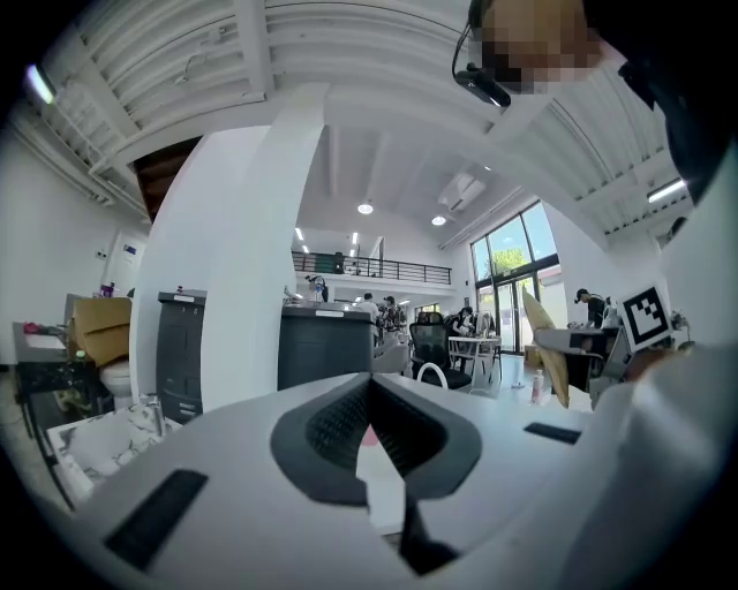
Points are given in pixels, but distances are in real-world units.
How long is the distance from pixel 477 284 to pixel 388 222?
14.219ft

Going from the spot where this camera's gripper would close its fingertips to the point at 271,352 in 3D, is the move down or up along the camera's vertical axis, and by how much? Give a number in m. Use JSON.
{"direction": "down", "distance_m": 0.198}

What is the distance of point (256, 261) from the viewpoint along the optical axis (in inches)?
21.42

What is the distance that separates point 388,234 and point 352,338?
6517mm

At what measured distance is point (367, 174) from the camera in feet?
17.99

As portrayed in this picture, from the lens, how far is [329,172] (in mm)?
5457

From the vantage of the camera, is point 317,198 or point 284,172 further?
point 317,198

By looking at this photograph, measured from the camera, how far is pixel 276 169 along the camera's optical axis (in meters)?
0.61

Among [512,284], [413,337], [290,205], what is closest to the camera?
[290,205]

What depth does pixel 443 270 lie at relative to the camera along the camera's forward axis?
698.7 centimetres

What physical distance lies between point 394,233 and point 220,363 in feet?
23.27

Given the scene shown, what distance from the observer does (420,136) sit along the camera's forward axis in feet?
12.47

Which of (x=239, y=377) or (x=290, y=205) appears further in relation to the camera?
(x=290, y=205)

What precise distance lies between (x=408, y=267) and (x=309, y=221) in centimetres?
429.5

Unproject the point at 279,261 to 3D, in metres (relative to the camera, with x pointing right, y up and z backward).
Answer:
(-0.382, 0.131, -0.691)

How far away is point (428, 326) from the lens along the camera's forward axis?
1988mm

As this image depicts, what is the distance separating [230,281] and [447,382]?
5.806ft

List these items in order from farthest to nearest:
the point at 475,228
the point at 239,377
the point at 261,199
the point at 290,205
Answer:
the point at 475,228 > the point at 290,205 > the point at 261,199 > the point at 239,377

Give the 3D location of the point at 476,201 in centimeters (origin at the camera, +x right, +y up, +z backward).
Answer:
(406.7, 341.6, -551.3)

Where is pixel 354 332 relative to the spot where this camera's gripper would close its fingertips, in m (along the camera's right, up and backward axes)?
(-0.081, -0.156, -0.758)

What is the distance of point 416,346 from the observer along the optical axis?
6.189 feet

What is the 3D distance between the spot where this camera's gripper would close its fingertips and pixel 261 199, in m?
0.75

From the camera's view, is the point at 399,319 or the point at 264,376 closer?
the point at 264,376

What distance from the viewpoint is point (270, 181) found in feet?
1.94

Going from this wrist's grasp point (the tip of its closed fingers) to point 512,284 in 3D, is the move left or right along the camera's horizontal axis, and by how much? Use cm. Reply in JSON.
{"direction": "right", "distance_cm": 466.6}

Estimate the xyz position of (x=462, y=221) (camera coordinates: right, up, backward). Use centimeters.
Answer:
(382.5, 283.9, -630.0)

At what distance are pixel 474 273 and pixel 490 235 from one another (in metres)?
1.62
